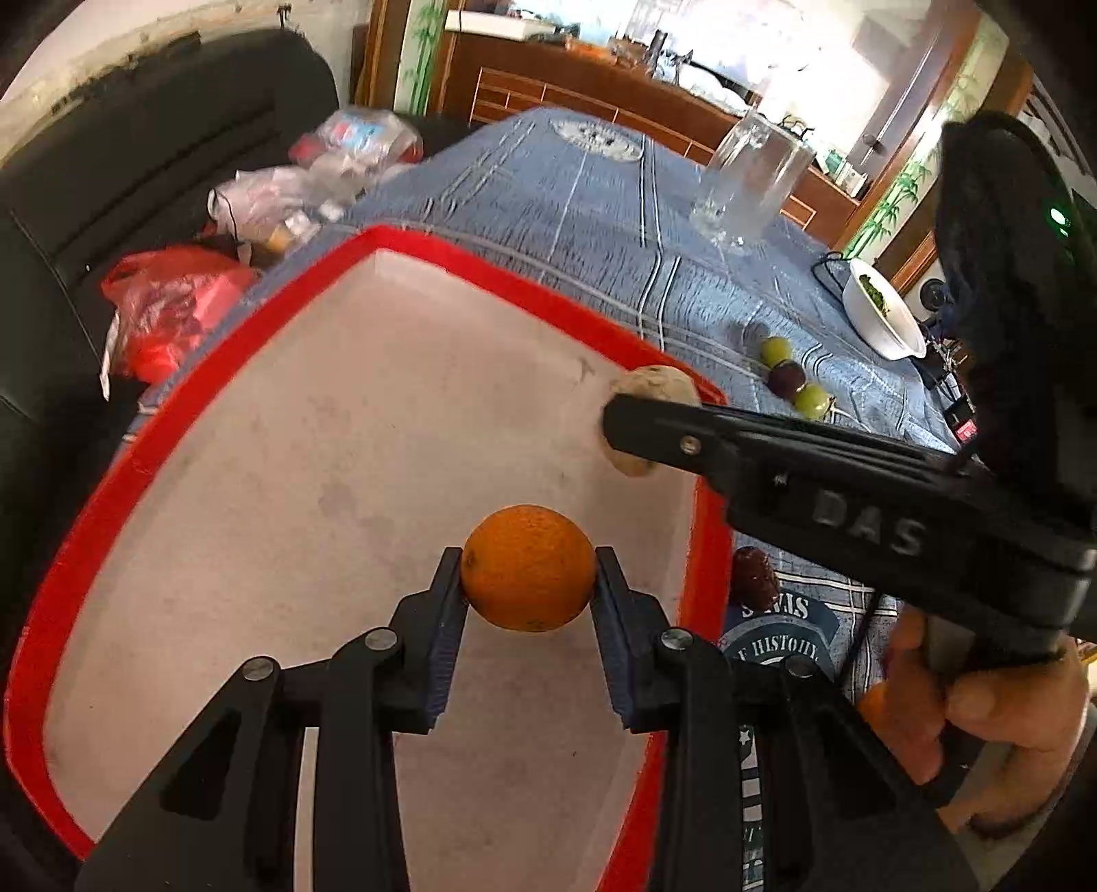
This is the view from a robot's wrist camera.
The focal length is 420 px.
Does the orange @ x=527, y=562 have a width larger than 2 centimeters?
yes

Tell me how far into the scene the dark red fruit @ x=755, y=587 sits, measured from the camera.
about 16.1 centimeters

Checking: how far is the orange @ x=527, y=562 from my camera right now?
about 9.7 centimeters

